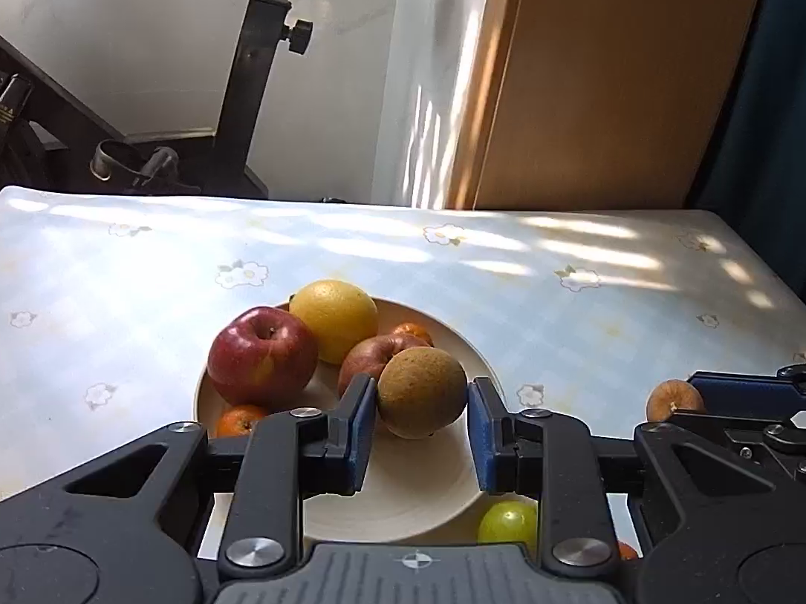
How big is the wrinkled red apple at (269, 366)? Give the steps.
True size ~ 5.9 cm
Endpoints: (228, 325), (297, 394)
Size in the image = sqrt((297 - 228)**2 + (394 - 325)**2) = 98 px
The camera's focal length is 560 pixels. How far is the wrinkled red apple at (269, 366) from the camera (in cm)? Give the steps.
Distance from the camera = focal length * true size / size in the image = 560 * 5.9 / 98 = 33.7 cm
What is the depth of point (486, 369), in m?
0.375
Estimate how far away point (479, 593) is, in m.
0.054
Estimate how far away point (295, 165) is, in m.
1.221
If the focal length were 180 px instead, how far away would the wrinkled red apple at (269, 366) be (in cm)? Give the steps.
Distance from the camera = focal length * true size / size in the image = 180 * 5.9 / 98 = 10.8 cm
